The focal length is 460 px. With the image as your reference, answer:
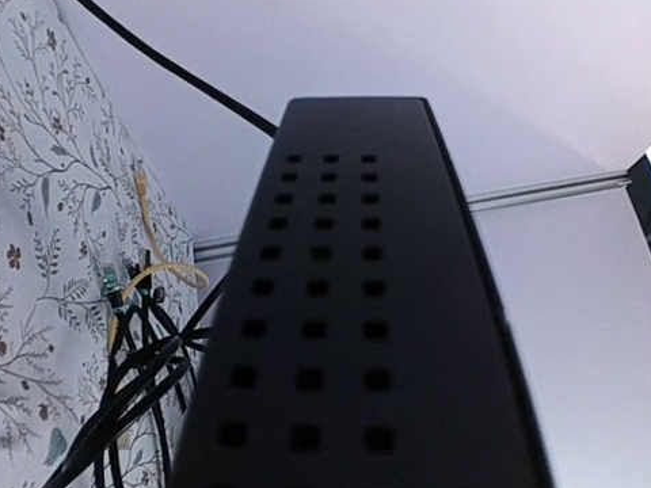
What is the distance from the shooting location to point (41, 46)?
303mm

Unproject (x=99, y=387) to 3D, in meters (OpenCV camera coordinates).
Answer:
(-0.187, 0.118, 0.339)

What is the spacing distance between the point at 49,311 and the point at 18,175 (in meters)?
0.096

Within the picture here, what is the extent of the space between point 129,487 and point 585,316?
81.6 centimetres

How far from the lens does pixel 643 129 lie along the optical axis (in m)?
0.716

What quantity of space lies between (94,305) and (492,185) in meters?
0.728

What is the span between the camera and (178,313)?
0.617 metres

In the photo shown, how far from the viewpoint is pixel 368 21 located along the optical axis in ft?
1.422

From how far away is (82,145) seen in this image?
0.379 metres

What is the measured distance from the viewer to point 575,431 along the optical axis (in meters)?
0.715

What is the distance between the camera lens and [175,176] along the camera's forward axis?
2.074ft

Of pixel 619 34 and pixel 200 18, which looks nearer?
pixel 200 18

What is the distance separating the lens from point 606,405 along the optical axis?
728 millimetres

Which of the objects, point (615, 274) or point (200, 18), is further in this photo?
point (615, 274)

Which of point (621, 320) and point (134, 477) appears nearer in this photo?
point (134, 477)

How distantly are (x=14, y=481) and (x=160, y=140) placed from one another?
0.440 meters

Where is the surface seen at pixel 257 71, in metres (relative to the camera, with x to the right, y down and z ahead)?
(-0.076, -0.186, 0.474)

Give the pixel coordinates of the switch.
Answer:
[347, 355]
